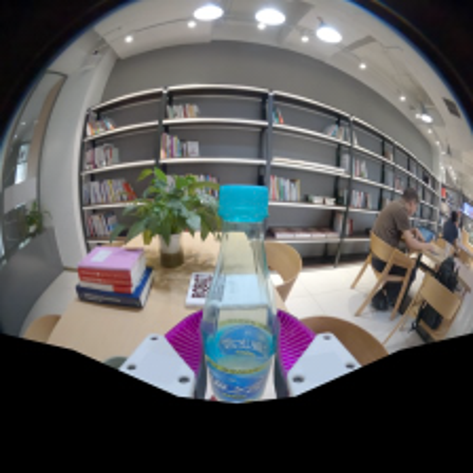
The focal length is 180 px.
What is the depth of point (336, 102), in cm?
177.6
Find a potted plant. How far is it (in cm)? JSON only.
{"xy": [169, 205], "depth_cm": 50.2}
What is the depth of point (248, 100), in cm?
171.0
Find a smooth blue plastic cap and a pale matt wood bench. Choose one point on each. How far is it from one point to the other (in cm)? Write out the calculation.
Smooth blue plastic cap: pixel (243, 205), depth ≈ 10.6 cm
Pale matt wood bench: pixel (127, 317), depth ≈ 38.0 cm
Difference across the image ≈ 36.9 cm
Depth difference = 38.0 - 10.6 = 27.4 cm
Straight-line distance = √(difference across the image² + depth difference²) = √(36.9² + 27.4²) = 46.0 cm
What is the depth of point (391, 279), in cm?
109.7
